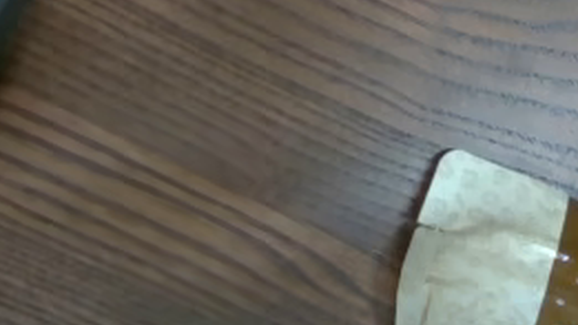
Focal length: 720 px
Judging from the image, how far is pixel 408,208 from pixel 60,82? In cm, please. A string stretched from pixel 408,208 to pixel 60,82 would measure 11.6cm.
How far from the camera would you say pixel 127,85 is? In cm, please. The distance from the camera to pixel 127,85 is 24.0cm.
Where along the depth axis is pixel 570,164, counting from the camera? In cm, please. Measured from the camera, pixel 570,164 is 22.9cm away.
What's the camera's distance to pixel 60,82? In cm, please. Pixel 60,82 appears at a camera distance of 24.1cm.
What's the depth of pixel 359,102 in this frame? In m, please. Along the camera's viewing axis, pixel 359,102 is 0.234m out.
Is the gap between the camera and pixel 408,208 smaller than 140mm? no
